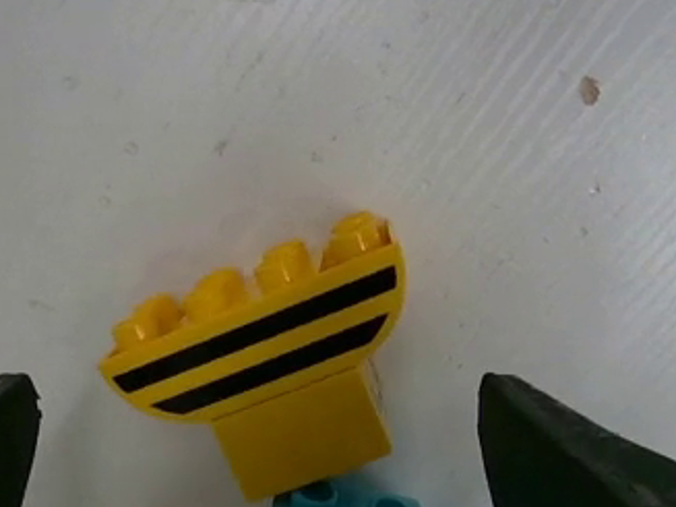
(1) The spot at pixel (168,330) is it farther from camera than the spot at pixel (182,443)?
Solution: No
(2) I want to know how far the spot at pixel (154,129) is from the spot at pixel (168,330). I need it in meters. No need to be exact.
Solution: 0.05 m
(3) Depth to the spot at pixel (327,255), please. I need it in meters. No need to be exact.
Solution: It's 0.16 m away.
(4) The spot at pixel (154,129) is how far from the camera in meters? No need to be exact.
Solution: About 0.18 m from the camera.
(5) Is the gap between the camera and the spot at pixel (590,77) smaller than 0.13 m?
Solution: No
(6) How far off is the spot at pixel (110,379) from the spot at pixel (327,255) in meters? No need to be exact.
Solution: I'd say 0.05 m.
